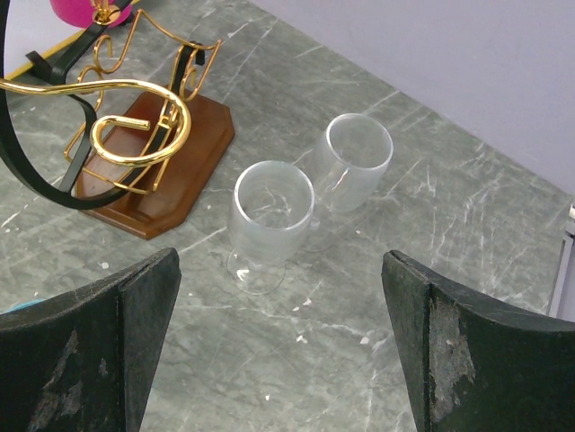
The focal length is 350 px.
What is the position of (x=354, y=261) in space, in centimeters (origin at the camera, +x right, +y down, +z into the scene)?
(7.5, 6.0, 43.9)

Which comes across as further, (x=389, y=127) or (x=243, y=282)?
(x=389, y=127)

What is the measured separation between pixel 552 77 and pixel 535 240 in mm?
222

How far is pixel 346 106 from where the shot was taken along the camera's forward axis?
548mm

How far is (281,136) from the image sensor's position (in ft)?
1.644

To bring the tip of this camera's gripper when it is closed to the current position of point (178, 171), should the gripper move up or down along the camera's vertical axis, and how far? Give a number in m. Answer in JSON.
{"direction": "up", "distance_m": 0.068}

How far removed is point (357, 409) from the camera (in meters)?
0.368

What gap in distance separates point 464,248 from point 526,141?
0.206 meters

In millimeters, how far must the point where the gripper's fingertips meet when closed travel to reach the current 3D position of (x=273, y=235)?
99

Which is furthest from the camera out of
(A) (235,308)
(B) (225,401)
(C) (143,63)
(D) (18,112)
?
(C) (143,63)

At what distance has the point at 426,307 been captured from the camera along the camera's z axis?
98 mm

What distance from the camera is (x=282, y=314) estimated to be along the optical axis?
0.396 meters

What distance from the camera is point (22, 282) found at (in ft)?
1.184

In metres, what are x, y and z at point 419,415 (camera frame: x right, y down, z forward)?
(0.037, 0.060, 0.105)

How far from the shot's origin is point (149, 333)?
11.8 cm

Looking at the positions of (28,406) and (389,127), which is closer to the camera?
(28,406)

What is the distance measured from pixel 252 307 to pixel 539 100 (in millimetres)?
470

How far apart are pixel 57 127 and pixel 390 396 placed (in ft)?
1.678

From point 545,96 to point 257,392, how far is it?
1.705ft

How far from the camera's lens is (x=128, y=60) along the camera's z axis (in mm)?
508

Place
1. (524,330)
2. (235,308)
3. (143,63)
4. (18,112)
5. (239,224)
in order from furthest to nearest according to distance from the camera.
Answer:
(143,63) → (18,112) → (235,308) → (239,224) → (524,330)

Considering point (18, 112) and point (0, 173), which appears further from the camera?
point (18, 112)

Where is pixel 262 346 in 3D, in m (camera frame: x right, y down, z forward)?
(-0.034, 0.142, 0.378)

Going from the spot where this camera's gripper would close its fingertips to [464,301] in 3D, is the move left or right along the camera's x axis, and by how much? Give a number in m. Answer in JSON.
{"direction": "right", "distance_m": 0.045}

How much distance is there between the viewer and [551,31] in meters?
0.415

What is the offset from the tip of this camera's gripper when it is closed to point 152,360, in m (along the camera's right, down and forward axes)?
(-0.046, 0.034, -0.028)

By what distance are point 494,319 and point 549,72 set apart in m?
0.514
